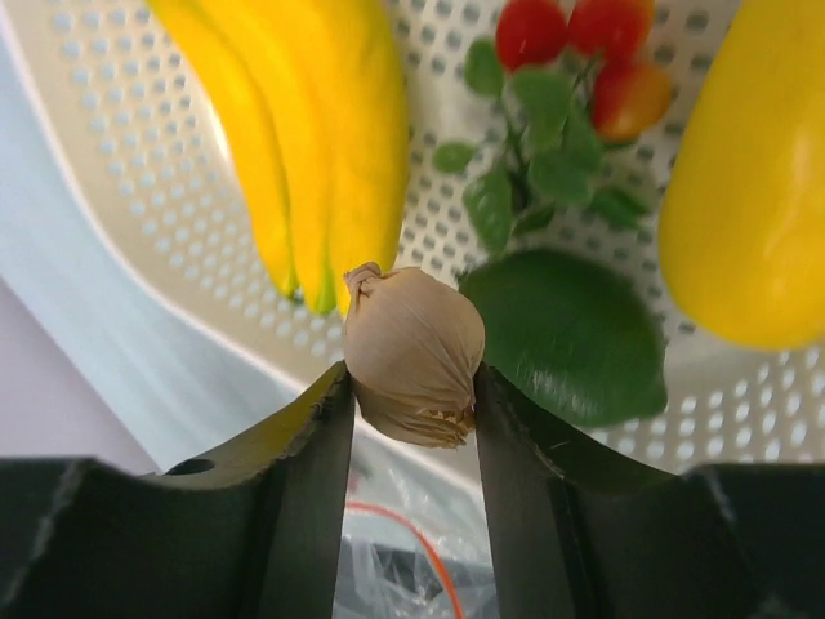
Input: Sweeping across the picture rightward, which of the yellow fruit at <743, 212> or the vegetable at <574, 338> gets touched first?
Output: the vegetable
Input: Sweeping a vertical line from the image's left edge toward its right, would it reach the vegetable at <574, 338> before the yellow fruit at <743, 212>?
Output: yes
